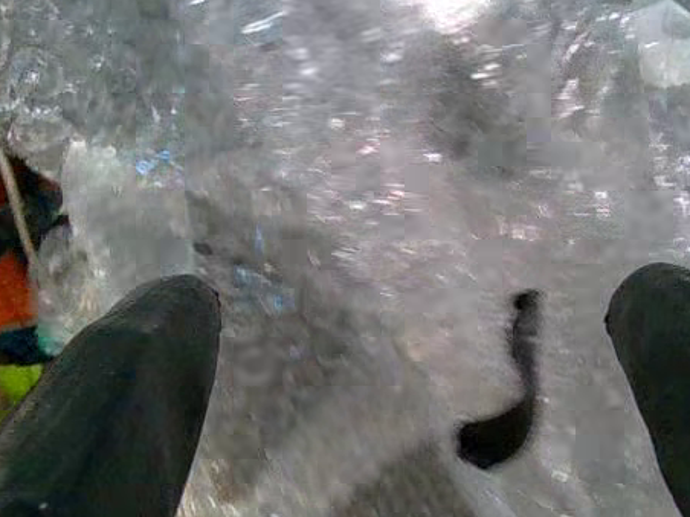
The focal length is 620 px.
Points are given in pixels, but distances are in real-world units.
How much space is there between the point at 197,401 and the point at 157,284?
0.018m

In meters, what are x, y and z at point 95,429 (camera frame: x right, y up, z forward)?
(-0.025, -0.017, 0.064)

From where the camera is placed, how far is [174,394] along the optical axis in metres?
0.081

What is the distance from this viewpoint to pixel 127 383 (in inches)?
2.75

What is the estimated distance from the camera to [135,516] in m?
0.070

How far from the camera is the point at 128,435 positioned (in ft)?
0.224

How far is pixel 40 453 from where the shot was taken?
0.061 meters

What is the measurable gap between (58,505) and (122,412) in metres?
0.012

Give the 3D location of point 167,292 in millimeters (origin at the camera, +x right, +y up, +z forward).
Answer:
(-26, -5, 91)

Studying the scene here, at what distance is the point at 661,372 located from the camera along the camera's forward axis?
0.086 meters

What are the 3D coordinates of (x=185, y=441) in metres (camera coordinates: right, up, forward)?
(-0.021, -0.025, 0.085)

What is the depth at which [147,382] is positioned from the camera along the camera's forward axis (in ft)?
0.240

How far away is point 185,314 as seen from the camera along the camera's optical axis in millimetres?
90

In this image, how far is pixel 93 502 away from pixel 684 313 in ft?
0.247

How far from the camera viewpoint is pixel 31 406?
6.7 centimetres
